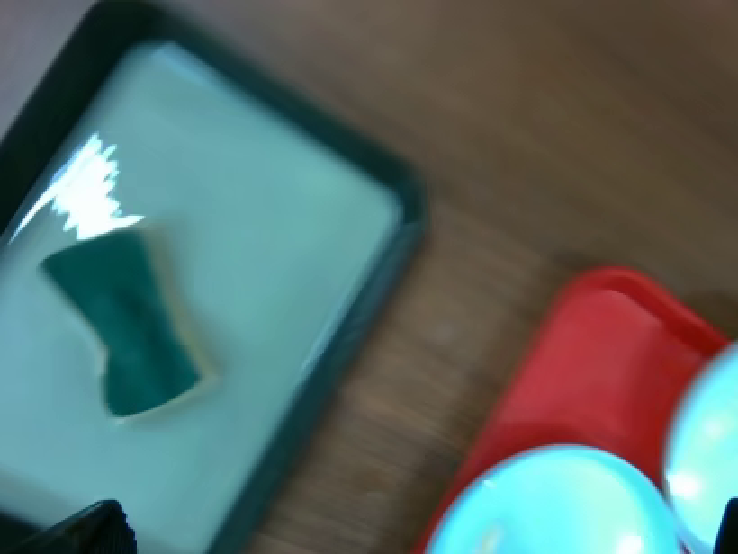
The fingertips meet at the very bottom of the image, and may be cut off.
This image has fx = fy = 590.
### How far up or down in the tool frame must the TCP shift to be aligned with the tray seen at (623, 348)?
115 millimetres down

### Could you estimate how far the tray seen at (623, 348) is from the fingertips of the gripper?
328 millimetres

